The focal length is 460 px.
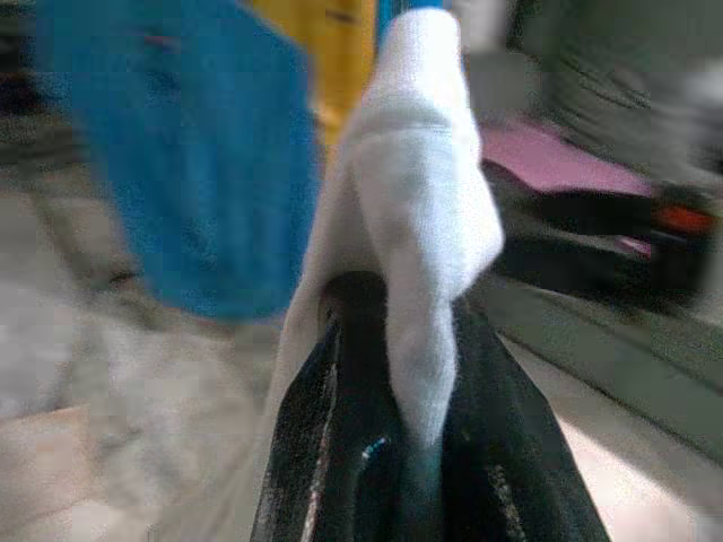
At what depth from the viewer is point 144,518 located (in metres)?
0.765

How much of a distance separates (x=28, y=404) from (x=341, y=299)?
3.389 feet

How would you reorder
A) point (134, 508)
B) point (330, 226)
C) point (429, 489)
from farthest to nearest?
point (134, 508), point (330, 226), point (429, 489)

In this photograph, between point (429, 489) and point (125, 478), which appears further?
point (125, 478)

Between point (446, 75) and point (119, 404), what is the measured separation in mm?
980

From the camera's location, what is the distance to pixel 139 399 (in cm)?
88.6

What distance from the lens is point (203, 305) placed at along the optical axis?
2.844ft

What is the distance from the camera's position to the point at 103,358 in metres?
0.939

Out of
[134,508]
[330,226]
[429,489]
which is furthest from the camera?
[134,508]

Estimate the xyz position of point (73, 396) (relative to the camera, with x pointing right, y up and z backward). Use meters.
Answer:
(-0.564, -0.248, -0.873)

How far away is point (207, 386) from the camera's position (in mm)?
924

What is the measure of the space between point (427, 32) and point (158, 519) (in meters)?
0.898

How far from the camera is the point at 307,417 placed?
0.060 meters

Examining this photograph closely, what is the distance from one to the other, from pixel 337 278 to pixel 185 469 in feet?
2.842

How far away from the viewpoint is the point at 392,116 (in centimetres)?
6.8

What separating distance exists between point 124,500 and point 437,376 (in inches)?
36.23

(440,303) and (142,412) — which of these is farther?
(142,412)

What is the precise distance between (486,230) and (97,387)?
1018mm

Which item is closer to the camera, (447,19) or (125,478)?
(447,19)

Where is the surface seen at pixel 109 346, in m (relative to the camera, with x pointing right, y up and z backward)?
(-0.547, -0.164, -0.964)

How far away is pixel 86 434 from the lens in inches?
32.76

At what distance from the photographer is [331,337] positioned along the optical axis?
0.222 ft

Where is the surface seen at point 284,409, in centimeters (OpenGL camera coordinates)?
(-1.1, -2.0, -6.4)
